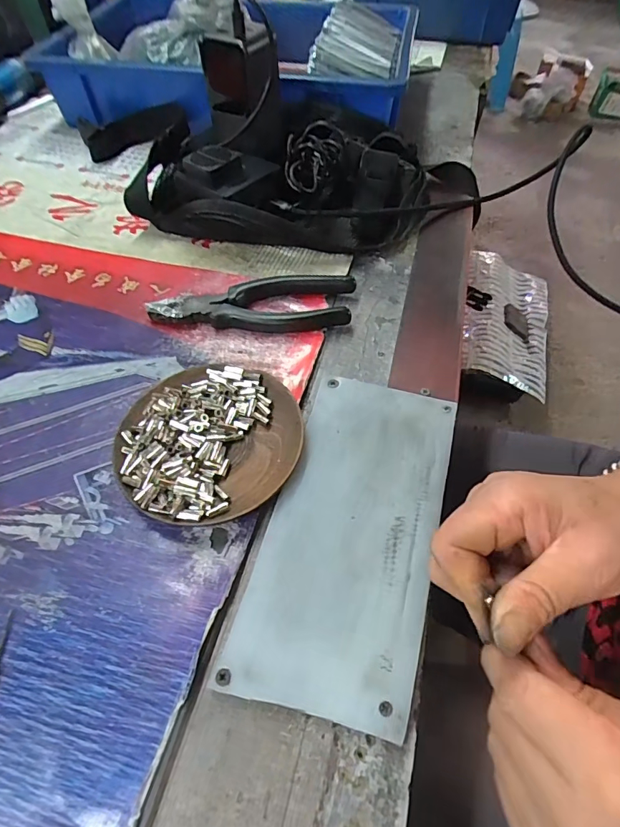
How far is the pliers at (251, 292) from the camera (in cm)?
36.4
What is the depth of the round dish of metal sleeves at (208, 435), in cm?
29.0
